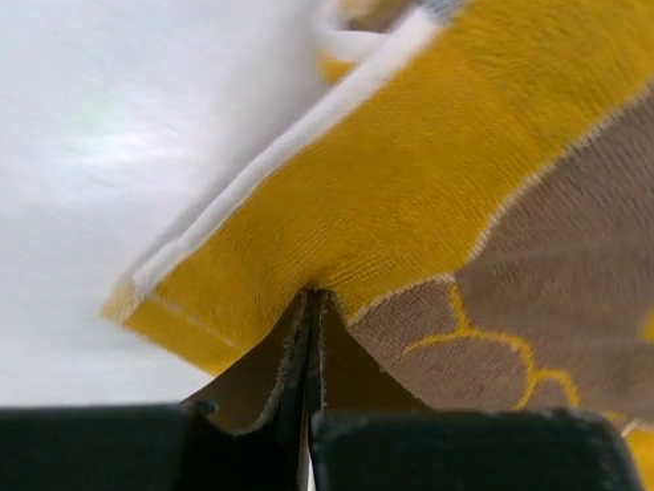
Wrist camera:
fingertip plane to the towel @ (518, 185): 1.4 cm.
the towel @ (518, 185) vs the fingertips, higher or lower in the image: Higher.
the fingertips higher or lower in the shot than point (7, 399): Higher.
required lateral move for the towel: Right.
